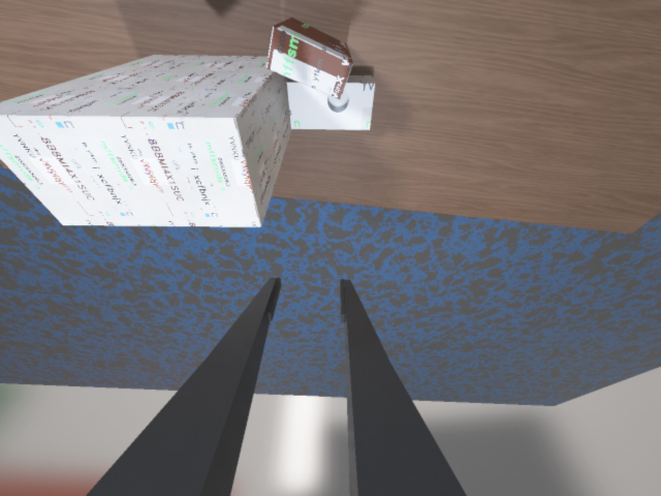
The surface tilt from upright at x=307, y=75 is 90°.
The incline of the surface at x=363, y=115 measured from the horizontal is 0°.
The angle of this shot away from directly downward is 44°.
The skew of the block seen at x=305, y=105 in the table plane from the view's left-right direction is 1°.
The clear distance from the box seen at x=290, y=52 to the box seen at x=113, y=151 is 0.009 m.
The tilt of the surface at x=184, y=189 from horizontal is 0°.
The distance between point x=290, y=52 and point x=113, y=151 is 0.166 m.
